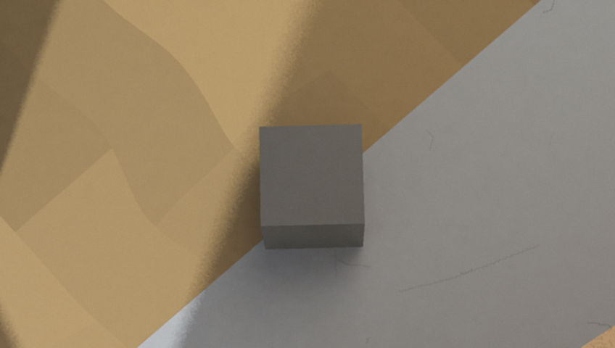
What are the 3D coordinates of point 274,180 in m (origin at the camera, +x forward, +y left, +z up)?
(0.613, 0.013, -0.002)

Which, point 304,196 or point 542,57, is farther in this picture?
point 542,57

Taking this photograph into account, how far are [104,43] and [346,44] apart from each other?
0.104 meters

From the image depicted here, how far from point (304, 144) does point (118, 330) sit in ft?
0.357

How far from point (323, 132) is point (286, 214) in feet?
0.119

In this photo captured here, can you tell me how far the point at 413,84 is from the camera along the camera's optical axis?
2.183 feet

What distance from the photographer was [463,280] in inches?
25.27

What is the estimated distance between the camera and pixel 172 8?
67.7 centimetres

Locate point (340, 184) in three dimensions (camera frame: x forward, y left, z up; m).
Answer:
(0.612, -0.013, -0.004)

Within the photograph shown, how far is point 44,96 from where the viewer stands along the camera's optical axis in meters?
0.667

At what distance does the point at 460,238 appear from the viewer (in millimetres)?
647

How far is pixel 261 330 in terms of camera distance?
0.638 m

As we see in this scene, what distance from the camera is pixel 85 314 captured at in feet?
2.103

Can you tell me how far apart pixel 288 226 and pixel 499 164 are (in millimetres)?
101

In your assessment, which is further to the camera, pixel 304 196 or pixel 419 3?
pixel 419 3

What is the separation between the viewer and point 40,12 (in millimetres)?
677

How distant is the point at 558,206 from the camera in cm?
65.0

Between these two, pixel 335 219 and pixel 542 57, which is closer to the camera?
pixel 335 219

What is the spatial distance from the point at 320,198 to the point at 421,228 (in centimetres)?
5.8

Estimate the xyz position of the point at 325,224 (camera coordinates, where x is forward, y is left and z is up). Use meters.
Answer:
(0.608, -0.007, -0.019)
